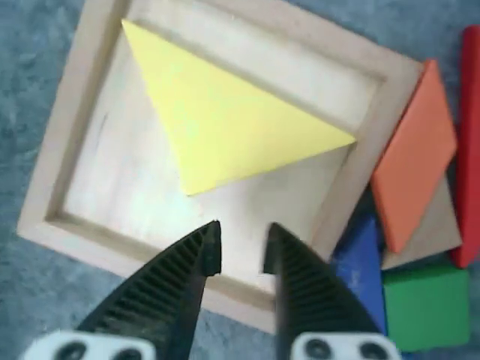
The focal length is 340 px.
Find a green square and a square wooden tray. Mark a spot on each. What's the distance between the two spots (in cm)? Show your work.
Green square: at (427, 307), depth ≈ 14.8 cm
Square wooden tray: at (70, 127), depth ≈ 14.0 cm
Difference across the image ≈ 16.9 cm
Depth difference = 14.8 - 14.0 = 0.8 cm
Straight-line distance = √(difference across the image² + depth difference²) = √(16.9² + 0.8²) = 16.9 cm
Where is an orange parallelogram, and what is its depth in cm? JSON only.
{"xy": [412, 166], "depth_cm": 13.3}
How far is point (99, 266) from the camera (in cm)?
14.8
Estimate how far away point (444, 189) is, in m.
0.14
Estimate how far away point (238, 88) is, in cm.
13.3
